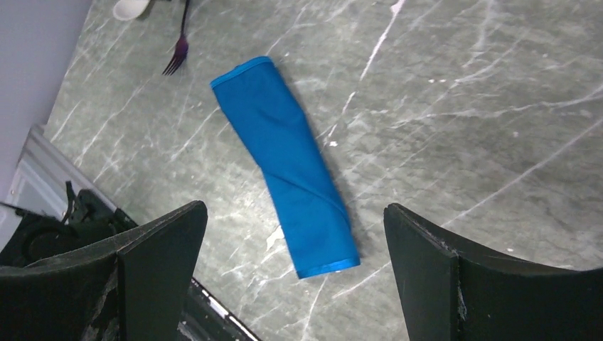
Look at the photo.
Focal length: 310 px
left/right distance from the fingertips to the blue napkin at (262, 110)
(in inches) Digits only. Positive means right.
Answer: -1.9
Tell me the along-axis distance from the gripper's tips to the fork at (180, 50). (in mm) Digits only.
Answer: 335
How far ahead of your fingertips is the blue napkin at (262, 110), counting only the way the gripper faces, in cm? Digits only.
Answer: 20.6
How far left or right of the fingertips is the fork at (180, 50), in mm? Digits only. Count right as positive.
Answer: -178
